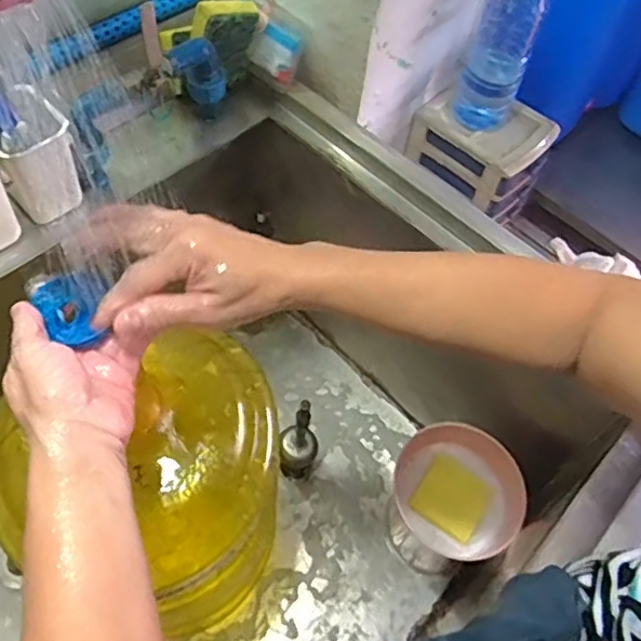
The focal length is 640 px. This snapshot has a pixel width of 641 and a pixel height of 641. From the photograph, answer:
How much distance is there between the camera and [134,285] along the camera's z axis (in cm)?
41.3

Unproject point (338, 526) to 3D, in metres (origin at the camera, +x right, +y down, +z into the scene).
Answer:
(0.025, 0.277, 0.940)

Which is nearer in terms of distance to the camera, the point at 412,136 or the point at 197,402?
the point at 197,402

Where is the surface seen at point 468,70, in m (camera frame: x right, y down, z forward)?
(0.200, -0.339, 0.833)

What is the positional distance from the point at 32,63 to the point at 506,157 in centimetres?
59.1

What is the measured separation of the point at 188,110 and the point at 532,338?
0.54m

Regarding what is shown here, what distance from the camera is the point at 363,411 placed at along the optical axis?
40.42 inches

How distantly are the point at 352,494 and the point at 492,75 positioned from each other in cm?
62.0

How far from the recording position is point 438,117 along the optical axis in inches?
35.07

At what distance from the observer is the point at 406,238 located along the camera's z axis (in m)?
0.82

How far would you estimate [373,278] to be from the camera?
431 millimetres

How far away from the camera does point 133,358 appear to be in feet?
1.46

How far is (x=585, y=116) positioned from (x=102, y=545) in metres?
1.11

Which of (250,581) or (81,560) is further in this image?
(250,581)

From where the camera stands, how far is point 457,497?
828mm

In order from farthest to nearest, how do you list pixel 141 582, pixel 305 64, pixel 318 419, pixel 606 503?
1. pixel 318 419
2. pixel 305 64
3. pixel 606 503
4. pixel 141 582

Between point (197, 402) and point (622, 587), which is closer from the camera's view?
point (622, 587)

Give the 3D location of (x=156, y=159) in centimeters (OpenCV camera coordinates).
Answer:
(-18.8, -18.7, 71.4)

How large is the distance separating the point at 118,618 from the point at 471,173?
2.435ft

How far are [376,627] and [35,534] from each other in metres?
0.65

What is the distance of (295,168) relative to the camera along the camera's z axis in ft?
2.75

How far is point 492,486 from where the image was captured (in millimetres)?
833

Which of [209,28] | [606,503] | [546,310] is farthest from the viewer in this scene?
[209,28]
